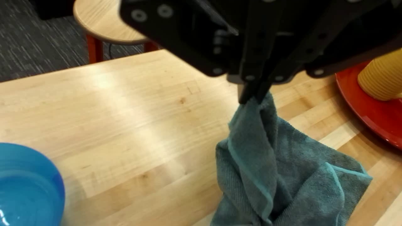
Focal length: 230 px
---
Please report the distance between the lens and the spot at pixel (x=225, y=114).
286 millimeters
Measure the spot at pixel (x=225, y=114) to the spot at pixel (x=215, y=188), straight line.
92 millimeters
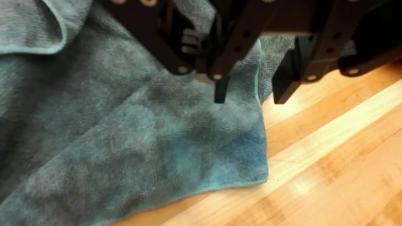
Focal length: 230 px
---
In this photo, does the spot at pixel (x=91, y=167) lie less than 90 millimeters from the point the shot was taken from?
Nope
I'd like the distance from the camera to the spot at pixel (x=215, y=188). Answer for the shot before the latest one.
237 millimeters
